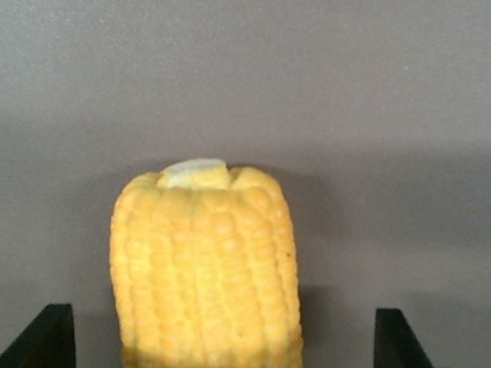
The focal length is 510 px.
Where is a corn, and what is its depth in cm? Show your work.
Position in the image: (201, 242)
Edge pixels: (118, 314), (299, 300)
Apparent size = √((299 - 118)² + (314 - 300)²) = 182 px
Physical size ≈ 4.7 cm
Distance = focal length · physical size / apparent size = 510 · 4.7 / 182 = 13.2 cm
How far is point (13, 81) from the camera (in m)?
0.160
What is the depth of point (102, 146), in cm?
16.1
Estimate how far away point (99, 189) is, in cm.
16.3
